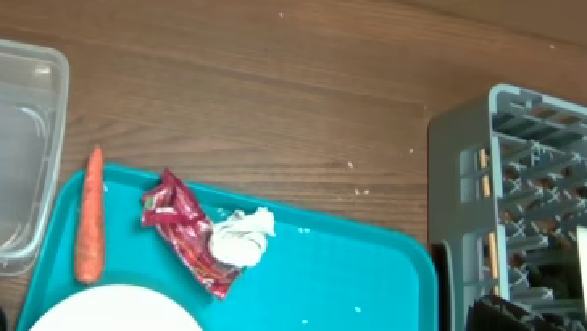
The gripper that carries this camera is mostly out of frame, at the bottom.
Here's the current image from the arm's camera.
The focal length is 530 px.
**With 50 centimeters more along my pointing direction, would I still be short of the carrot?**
No.

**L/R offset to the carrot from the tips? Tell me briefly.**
Probably 11.8 centimeters to the left.

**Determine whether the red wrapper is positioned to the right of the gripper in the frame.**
No.

